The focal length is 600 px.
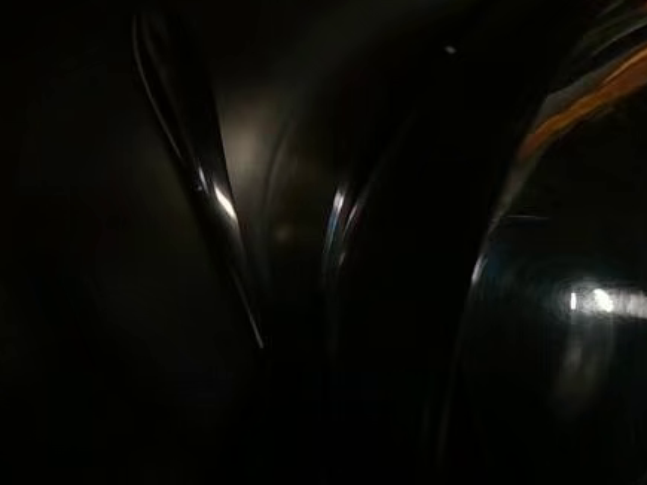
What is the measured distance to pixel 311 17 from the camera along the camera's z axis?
0.094m

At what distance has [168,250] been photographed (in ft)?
0.282

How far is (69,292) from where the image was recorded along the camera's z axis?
8.2 cm

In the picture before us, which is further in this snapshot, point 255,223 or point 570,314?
point 570,314

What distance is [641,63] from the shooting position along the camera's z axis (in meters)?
0.112

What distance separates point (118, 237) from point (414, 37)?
0.055 metres

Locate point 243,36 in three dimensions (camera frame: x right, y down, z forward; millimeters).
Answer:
(-12, -31, 90)

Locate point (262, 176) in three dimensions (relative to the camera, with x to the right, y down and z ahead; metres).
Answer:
(-0.009, -0.010, 0.091)

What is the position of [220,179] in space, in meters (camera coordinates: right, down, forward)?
(-0.015, -0.009, 0.089)

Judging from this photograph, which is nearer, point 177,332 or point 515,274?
point 177,332

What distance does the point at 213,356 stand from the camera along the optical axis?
85 millimetres

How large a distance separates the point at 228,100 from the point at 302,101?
12 mm

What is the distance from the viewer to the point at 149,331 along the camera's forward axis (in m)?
0.084

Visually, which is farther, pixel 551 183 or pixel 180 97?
pixel 551 183

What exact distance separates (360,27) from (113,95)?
4.0 centimetres

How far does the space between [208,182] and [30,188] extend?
2.4 cm

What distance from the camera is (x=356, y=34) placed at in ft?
0.315

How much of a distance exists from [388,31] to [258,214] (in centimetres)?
3.7

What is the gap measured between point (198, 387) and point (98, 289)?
2.0 cm

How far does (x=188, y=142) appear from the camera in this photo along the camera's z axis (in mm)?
86

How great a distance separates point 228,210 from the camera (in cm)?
8.8
